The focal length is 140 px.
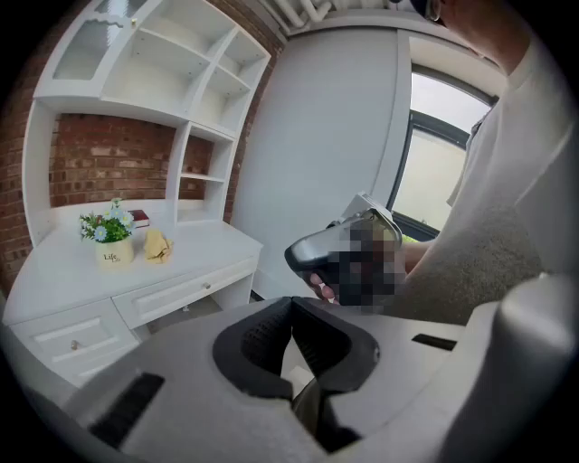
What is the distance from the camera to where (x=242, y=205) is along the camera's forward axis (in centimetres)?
118.0

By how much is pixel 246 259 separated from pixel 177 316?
885 millimetres

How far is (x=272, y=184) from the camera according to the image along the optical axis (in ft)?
3.287

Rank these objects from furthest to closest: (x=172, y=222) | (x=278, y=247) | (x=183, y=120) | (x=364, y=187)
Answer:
(x=278, y=247) > (x=364, y=187) > (x=172, y=222) > (x=183, y=120)

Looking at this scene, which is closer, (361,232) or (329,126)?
(361,232)

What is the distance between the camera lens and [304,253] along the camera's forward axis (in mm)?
120

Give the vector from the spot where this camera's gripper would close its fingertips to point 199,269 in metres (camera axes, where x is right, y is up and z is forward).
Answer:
(-0.323, -0.084, 0.300)

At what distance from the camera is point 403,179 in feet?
2.616

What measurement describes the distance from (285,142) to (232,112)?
0.416 m

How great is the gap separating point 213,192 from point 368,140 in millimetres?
1014

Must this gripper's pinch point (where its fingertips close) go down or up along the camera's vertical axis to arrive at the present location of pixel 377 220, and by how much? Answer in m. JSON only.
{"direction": "up", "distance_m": 0.066}

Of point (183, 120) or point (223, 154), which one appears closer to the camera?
point (183, 120)

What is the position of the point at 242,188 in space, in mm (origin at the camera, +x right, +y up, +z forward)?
(-442, 377, 1165)

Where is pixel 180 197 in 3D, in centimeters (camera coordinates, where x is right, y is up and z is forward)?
(-77.3, 22.9, 79.0)

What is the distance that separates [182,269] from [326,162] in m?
0.903

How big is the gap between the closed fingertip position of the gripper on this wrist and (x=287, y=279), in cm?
98.7

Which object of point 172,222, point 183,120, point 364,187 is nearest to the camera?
point 183,120

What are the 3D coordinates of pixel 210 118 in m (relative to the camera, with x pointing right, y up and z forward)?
(-0.535, 0.740, 0.677)

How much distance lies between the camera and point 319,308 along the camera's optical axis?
8.3 cm

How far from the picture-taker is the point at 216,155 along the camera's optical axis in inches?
29.99

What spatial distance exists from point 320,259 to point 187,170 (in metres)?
1.079

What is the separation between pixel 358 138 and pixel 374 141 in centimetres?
9.2

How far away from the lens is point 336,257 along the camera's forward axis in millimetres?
125

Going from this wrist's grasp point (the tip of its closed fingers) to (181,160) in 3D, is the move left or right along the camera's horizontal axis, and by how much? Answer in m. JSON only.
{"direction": "left", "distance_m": 0.519}

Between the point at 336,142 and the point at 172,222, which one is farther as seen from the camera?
the point at 336,142

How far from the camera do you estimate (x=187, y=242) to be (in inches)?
19.44

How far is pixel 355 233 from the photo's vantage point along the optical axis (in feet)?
0.449
